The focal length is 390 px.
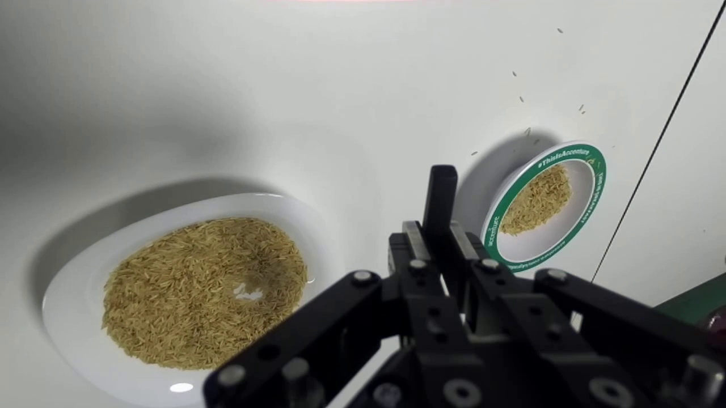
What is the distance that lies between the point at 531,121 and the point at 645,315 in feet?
1.093

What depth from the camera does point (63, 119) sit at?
23.2cm

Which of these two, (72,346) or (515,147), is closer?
(72,346)

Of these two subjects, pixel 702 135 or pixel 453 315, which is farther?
pixel 702 135

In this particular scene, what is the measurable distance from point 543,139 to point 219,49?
1.110 feet

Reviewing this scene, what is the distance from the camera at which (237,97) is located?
267 millimetres

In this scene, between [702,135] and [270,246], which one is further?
[702,135]

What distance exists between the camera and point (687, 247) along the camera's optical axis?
2.540 ft

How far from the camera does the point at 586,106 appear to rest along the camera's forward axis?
0.421 m

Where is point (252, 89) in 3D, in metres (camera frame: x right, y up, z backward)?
(-0.072, 0.079, -0.269)

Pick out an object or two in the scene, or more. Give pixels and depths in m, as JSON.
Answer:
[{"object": "green-rimmed bowl", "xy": [534, 243], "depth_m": 0.469}, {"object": "white bowl", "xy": [74, 306], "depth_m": 0.265}]

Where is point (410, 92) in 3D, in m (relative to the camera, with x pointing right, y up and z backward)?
(0.044, 0.092, -0.322)

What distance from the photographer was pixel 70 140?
24.0 cm

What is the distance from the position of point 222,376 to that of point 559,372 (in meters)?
0.068

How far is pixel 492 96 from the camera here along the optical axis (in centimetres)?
36.0

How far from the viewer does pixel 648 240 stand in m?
0.675

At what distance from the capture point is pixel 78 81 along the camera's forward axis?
0.226 metres

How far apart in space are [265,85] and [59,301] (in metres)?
0.198
